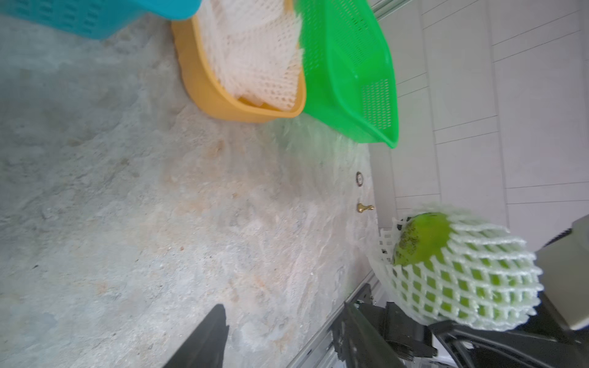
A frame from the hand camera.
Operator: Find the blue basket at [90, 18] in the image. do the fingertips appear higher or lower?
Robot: lower
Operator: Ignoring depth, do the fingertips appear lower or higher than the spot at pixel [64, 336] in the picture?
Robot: higher
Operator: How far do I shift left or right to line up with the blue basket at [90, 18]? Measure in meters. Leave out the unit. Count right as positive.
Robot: -0.140
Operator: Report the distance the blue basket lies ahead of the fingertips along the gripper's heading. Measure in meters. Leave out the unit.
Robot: 0.123
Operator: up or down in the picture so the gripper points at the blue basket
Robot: up
